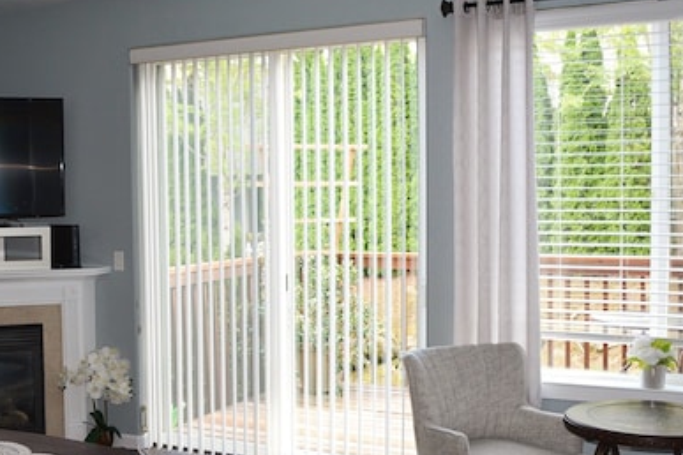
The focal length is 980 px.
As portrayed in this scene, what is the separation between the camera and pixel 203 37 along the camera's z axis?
18.2 ft

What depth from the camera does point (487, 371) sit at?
448 cm

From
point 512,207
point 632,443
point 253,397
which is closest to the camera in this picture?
point 632,443

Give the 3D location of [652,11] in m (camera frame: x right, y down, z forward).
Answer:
(1.39, -0.97, 4.56)

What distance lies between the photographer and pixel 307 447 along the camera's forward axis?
540 centimetres

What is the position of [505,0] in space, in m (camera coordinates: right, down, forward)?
(0.76, -1.05, 4.67)

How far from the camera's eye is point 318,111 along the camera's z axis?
524cm

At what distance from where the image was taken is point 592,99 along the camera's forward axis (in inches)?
187

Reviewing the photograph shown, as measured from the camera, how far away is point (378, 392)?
203 inches

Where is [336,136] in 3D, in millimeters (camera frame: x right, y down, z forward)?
(-30, -478, 5203)

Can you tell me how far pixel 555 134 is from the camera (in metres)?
4.81

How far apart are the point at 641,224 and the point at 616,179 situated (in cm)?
24

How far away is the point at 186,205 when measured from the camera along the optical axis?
5.65 m

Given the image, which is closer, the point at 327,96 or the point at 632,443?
the point at 632,443

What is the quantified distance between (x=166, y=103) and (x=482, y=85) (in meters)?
1.96

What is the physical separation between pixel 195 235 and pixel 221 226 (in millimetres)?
198

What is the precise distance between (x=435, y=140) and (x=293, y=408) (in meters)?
1.67

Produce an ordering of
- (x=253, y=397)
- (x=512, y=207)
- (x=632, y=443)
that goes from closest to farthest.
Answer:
(x=632, y=443) < (x=512, y=207) < (x=253, y=397)

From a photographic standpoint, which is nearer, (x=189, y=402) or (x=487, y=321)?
(x=487, y=321)

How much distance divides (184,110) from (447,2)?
1692mm

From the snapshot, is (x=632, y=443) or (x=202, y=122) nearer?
(x=632, y=443)

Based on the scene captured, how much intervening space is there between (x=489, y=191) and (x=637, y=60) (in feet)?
2.92

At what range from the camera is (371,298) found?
5.14m
